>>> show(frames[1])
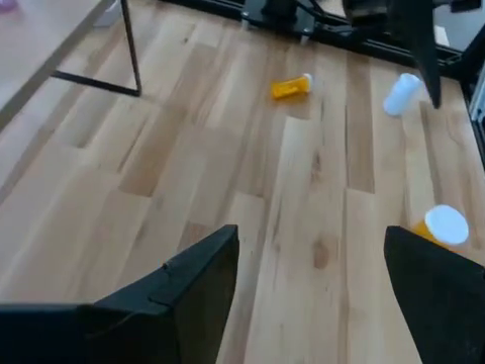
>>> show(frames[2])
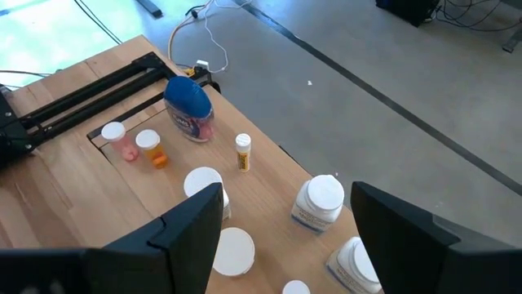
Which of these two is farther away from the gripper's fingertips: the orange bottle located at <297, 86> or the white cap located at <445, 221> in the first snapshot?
The orange bottle

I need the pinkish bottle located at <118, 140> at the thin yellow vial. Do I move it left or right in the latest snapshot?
Right

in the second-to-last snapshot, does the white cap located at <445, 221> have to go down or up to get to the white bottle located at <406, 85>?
Up

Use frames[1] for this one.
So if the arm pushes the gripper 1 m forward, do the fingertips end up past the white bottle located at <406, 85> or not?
Yes

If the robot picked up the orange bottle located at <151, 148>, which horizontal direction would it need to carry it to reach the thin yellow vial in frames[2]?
Right

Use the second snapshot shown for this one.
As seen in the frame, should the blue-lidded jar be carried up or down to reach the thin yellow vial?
Down

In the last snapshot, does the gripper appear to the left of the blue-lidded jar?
No

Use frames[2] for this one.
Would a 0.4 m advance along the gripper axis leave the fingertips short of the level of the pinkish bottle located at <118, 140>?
No

